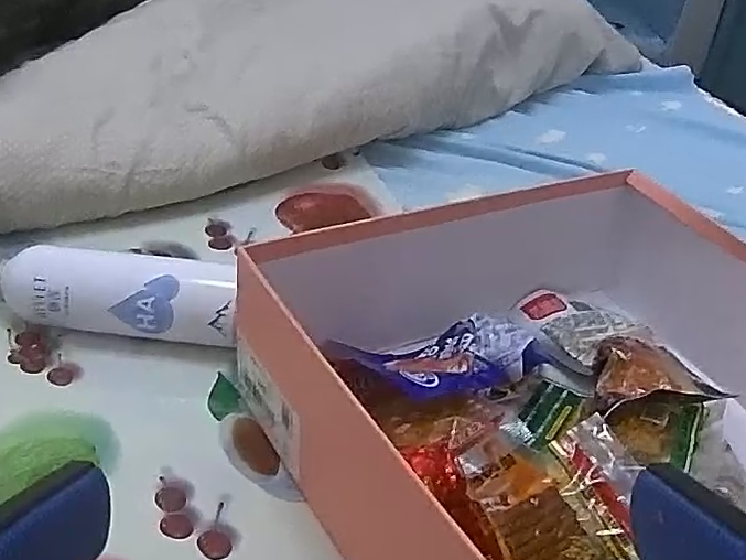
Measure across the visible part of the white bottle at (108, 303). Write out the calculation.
Actual size ≈ 6.1 cm
Endpoints: (105, 335), (115, 251)
Size in pixels = √((115 - 105)² + (335 - 251)²) = 85 px
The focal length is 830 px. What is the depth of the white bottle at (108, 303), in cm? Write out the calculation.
Distance = focal length × actual size / size in pixels = 830 × 6.1 / 85 = 59.6 cm
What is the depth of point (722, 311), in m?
0.572
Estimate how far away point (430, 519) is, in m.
0.352
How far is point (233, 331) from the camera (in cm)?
57.7
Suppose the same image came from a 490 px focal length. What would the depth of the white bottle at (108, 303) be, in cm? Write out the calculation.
Distance = focal length × actual size / size in pixels = 490 × 6.1 / 85 = 35.2 cm
